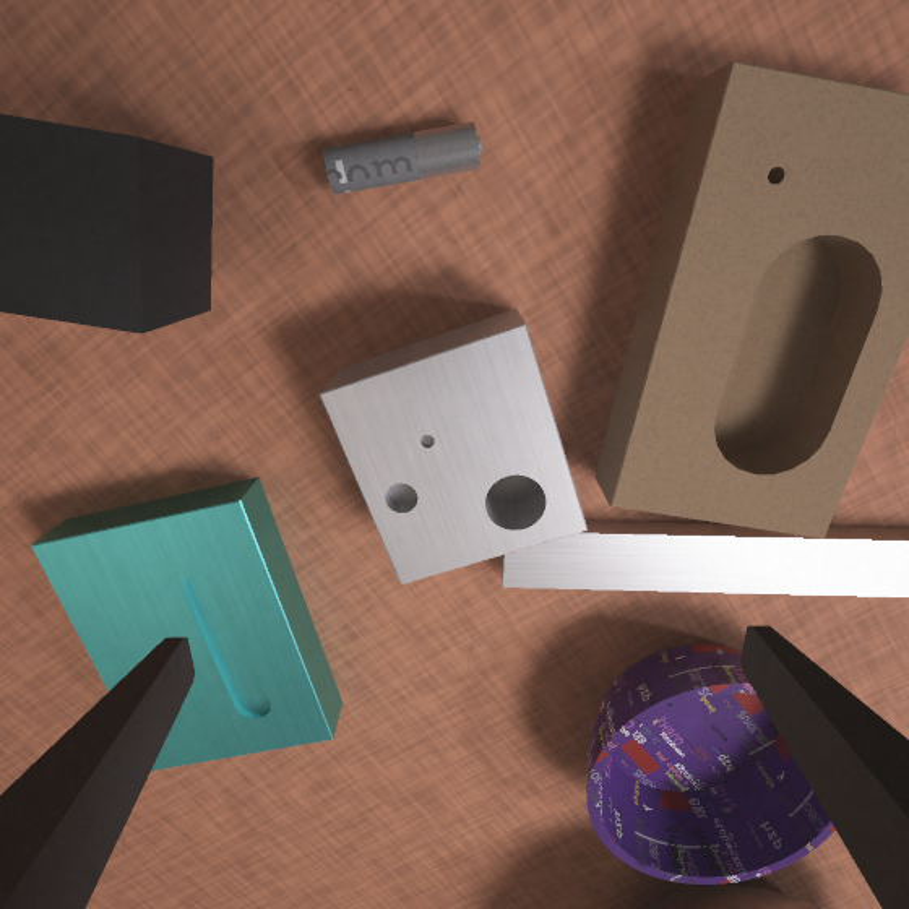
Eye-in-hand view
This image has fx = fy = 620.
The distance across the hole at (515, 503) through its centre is 0.8 inches.
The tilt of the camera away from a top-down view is 20°.
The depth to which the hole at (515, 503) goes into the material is 0.9 inches.
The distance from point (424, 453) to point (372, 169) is 3.7 inches.
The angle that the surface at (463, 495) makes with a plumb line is 90°.
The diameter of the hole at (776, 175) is 0.2 inches.
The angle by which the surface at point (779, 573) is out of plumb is 90°.
